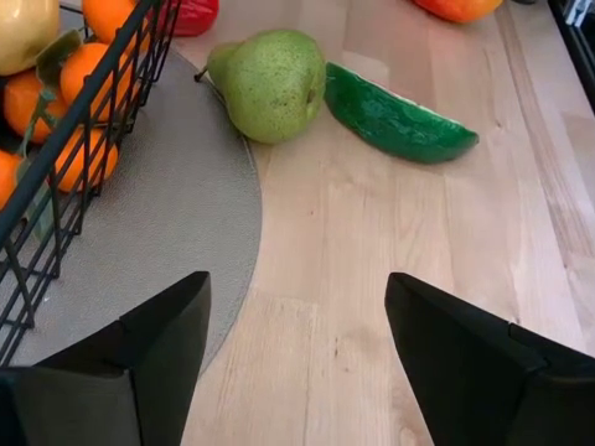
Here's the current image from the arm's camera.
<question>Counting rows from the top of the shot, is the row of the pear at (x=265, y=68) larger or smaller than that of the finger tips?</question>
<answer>The row number is smaller for the pear at (x=265, y=68).</answer>
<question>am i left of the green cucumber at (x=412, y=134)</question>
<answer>yes</answer>
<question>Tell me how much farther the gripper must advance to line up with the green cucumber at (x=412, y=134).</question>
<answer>The green cucumber at (x=412, y=134): 226 mm.</answer>
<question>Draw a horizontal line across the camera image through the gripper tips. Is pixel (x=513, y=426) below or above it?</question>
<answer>Pixel (x=513, y=426) appears below the gripper tips in the camera image.</answer>
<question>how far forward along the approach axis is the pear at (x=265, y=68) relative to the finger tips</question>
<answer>Roughly 182 mm.</answer>
